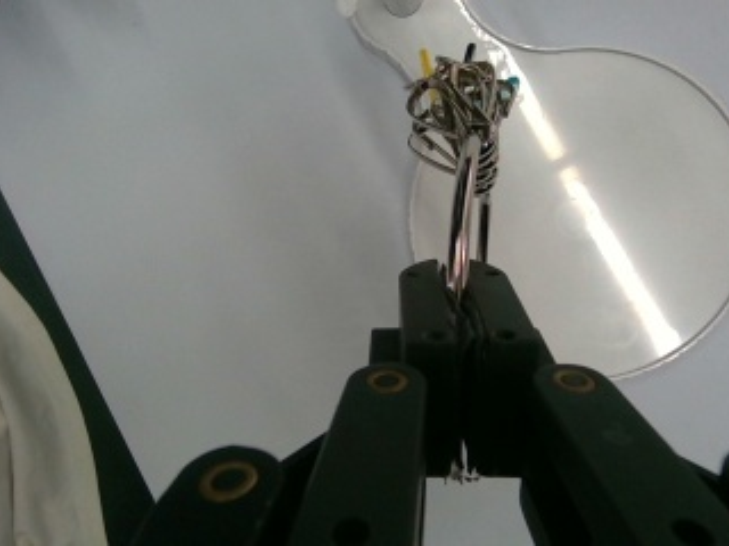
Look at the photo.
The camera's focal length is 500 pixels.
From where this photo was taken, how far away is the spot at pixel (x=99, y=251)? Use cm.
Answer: approximately 32.7 cm
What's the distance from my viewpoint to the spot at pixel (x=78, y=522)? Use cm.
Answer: approximately 44.1 cm
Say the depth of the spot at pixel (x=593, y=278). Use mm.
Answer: approximately 250 mm
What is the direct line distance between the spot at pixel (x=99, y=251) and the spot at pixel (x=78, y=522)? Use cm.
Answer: approximately 26.4 cm
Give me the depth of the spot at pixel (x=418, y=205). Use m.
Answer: approximately 0.262 m
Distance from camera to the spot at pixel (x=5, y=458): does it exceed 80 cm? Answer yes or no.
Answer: no
